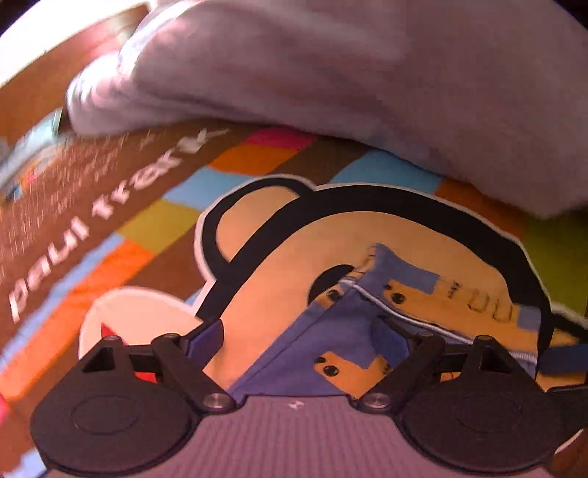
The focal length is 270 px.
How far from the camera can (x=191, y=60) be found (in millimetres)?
281

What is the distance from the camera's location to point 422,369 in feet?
0.245

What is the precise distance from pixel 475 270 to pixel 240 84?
0.309 metres

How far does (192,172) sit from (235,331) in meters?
0.211

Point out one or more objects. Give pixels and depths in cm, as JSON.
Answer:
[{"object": "cartoon-print bedspread", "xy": [257, 235], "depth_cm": 20.2}]

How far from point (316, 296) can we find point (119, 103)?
2.066ft

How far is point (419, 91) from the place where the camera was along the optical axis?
0.159 metres

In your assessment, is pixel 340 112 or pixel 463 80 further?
pixel 340 112

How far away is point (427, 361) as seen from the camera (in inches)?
3.11

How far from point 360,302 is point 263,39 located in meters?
0.243

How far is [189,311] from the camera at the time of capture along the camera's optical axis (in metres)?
0.168

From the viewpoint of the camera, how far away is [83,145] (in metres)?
0.586

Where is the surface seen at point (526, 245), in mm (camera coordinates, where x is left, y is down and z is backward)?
(-166, -8, -148)

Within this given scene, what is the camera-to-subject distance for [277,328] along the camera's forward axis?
0.151 meters

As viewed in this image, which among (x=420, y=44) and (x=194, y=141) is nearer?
(x=420, y=44)

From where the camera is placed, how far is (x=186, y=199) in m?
0.255

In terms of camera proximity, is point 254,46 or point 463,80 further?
point 254,46

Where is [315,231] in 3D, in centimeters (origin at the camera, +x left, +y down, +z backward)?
(-1.3, -1.7, -19.3)
